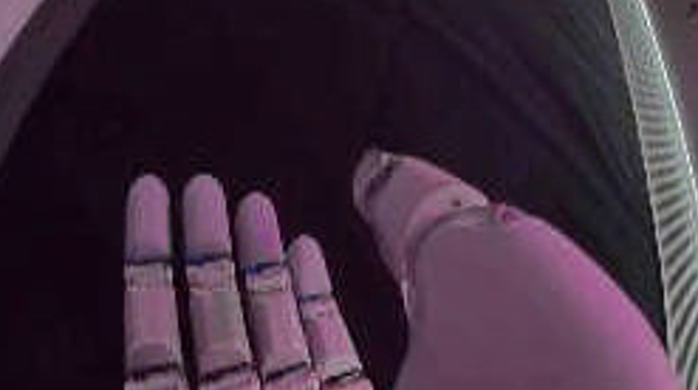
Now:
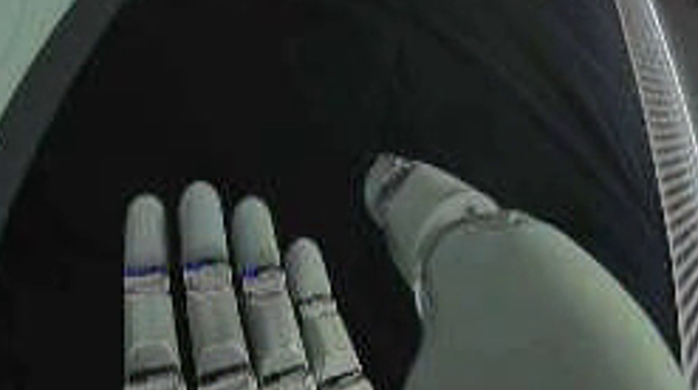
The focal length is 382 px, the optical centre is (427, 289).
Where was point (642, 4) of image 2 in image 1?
[637, 12]
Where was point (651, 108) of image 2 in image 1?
[643, 115]
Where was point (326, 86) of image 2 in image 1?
[317, 80]
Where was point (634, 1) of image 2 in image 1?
[629, 9]
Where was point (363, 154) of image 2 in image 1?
[352, 148]
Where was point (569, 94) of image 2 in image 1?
[562, 99]
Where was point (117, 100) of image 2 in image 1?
[106, 86]
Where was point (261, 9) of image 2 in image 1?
[254, 1]
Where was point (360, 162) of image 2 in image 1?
[350, 156]
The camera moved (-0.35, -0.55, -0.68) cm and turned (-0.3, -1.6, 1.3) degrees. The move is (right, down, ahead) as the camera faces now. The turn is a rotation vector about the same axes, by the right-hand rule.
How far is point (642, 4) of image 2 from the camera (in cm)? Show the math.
Match in image 1: (637, 12)
Lens distortion: too large to triangulate
Depth ≈ 164.3 cm
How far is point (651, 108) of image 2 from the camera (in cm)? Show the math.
Match in image 1: (643, 115)
Lens distortion: too large to triangulate
Depth ≈ 141.6 cm
